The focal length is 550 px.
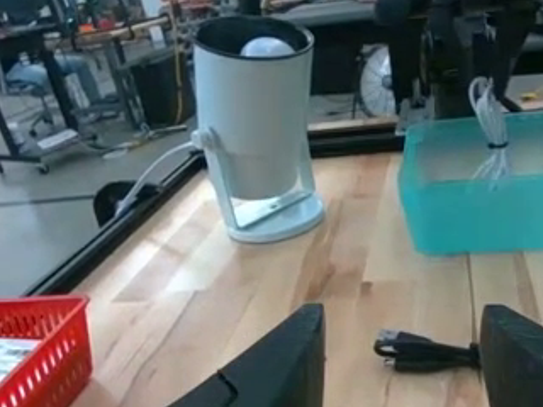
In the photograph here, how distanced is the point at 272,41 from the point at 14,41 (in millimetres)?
3893

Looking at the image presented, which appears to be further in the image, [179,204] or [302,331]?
[179,204]

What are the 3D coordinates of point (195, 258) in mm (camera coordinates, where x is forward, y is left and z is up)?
(695, 90, -69)

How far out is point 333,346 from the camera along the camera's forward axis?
0.472 m

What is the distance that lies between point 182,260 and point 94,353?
0.607 feet

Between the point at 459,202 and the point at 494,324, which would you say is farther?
the point at 459,202

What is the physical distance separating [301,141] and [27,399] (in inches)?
15.30

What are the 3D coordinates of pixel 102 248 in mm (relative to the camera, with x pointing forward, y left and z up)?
(746, 213, -59)

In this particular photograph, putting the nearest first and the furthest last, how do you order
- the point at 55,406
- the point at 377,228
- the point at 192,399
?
the point at 192,399 < the point at 55,406 < the point at 377,228

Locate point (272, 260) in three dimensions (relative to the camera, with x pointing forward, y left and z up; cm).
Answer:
(65.5, -0.3, -6.7)

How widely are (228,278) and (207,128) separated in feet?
0.563

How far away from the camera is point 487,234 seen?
1.818ft

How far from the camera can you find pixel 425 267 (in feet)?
1.847

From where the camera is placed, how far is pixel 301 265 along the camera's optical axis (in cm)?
62.6

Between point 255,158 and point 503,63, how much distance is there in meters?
0.295

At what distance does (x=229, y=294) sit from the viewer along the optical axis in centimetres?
59.5

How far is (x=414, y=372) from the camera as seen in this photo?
41.9cm

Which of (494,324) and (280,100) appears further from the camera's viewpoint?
(280,100)

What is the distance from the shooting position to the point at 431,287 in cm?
52.4

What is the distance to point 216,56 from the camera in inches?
22.92

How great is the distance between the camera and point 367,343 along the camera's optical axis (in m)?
0.467

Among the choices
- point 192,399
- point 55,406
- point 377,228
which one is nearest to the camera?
point 192,399

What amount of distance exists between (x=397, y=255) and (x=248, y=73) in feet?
0.824
